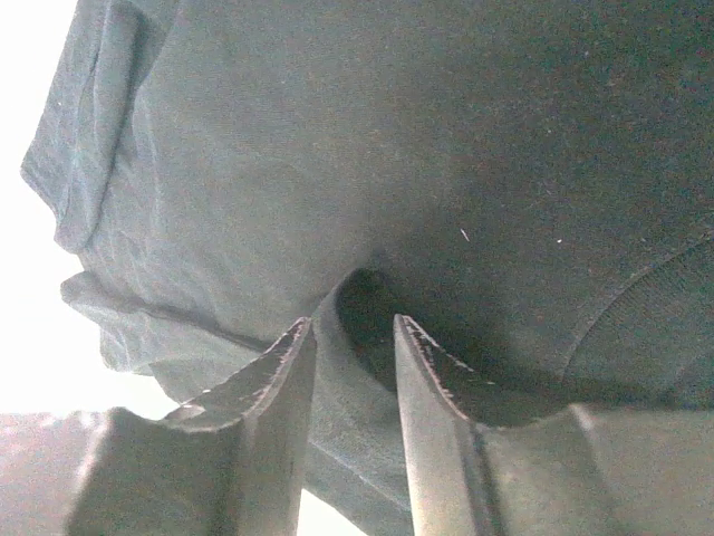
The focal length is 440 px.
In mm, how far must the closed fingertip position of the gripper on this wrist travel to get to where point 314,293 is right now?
68

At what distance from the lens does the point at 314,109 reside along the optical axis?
16.0 cm

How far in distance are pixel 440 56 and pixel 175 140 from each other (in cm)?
15.7

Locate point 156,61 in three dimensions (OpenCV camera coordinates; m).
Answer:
(-0.093, -0.097, 0.198)

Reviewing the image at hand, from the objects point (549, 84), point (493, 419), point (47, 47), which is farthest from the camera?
point (47, 47)

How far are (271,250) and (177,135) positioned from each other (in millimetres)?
76

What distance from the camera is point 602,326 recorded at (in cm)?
12.5

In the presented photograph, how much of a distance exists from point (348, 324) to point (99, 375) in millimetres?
781

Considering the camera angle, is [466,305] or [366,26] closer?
[366,26]

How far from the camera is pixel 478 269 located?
0.145 metres

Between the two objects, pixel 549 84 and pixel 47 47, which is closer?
pixel 549 84

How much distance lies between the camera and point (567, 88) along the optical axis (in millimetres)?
105

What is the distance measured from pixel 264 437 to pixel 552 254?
96 millimetres

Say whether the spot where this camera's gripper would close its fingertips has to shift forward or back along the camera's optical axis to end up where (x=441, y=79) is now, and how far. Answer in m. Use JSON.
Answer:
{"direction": "back", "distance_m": 0.024}

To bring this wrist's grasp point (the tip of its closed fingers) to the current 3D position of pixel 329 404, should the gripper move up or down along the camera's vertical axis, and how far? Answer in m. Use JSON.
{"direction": "down", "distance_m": 0.033}

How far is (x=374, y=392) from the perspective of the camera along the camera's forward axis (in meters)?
0.157

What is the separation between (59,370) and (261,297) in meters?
0.690

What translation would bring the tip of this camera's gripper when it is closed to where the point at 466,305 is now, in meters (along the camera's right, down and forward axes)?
(0.040, -0.006, 0.005)

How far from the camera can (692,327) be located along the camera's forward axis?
0.109 metres

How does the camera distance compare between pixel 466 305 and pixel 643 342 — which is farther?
pixel 466 305

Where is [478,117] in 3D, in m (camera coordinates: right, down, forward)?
(0.034, -0.044, 0.123)

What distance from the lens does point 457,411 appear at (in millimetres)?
71

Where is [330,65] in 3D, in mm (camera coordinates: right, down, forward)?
(-9, -71, 148)

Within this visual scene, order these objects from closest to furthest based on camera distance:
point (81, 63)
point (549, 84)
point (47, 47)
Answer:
point (549, 84), point (81, 63), point (47, 47)

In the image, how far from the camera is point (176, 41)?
0.186m

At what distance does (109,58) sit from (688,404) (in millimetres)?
290

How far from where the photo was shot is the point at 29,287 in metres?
0.698
